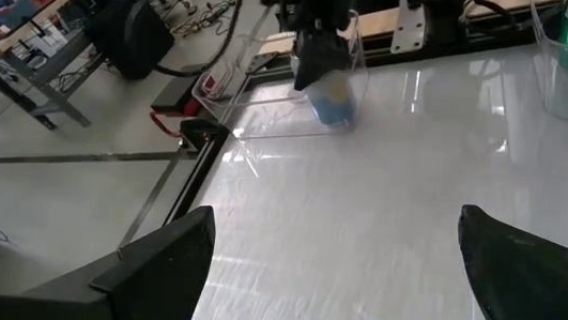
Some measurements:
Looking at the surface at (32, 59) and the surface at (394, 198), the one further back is the surface at (32, 59).
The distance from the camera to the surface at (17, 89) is three hundred seventy-three centimetres.
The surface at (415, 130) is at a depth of forty-seven centimetres.
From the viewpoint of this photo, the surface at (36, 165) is three hundred forty-four centimetres away.
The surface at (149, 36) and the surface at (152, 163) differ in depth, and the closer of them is the surface at (152, 163).
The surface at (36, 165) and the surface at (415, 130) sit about three hundred ninety-one centimetres from each other.
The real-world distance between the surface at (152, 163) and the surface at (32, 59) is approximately one hundred ninety centimetres.
